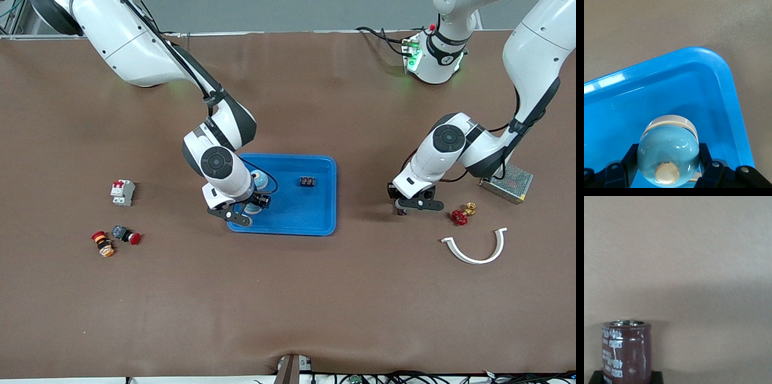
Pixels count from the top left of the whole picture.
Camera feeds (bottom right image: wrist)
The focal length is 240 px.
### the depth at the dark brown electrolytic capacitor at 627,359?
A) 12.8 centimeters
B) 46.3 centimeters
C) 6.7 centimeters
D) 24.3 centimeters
A

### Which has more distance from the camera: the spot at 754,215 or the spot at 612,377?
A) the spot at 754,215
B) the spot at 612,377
A

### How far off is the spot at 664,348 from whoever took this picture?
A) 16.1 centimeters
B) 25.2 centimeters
A

